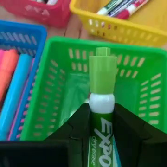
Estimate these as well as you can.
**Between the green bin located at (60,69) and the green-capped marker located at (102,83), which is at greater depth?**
The green bin.

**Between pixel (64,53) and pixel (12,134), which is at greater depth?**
Pixel (64,53).

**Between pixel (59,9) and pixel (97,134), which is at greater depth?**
Pixel (59,9).

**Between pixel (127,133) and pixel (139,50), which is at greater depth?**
Pixel (139,50).

